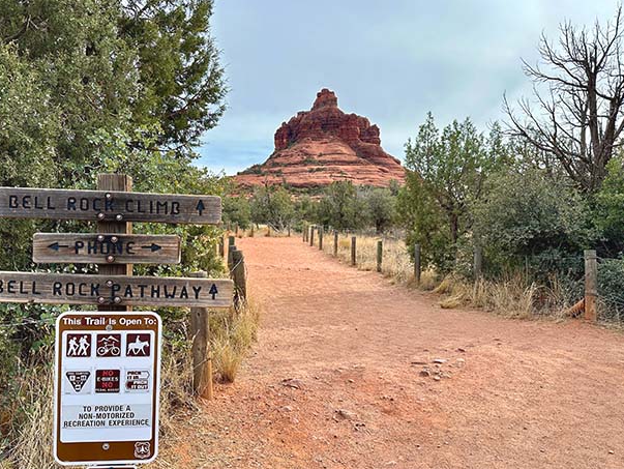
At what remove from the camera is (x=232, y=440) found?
13.2ft

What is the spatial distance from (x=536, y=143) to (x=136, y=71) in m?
10.1

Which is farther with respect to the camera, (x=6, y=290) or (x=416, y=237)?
(x=416, y=237)

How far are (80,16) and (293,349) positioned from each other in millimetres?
4819

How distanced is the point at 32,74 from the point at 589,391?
6.21 metres

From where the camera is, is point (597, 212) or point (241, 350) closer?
point (241, 350)

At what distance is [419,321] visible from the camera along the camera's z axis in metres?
9.02

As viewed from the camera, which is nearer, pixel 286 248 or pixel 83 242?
pixel 83 242

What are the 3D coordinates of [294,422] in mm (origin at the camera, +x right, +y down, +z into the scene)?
(-158, 1683, 4421)

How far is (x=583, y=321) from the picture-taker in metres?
8.58

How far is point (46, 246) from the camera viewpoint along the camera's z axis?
7.73ft

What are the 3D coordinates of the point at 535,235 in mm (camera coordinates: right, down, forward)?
(4338, 33, 10098)

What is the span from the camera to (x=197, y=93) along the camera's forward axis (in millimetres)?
12474

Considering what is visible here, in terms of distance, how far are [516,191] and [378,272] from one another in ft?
21.2

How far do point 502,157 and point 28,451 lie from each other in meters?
12.5

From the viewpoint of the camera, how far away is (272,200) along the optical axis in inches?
1816

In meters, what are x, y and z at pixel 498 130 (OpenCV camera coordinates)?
(4.83, -2.68, 13.58)

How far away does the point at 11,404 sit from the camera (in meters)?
3.56

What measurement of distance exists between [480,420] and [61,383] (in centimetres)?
384

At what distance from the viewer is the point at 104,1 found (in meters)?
6.15

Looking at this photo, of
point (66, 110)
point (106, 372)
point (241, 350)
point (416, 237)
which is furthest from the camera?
point (416, 237)

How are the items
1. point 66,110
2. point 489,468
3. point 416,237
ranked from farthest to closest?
1. point 416,237
2. point 66,110
3. point 489,468

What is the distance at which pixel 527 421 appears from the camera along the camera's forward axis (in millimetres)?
4664
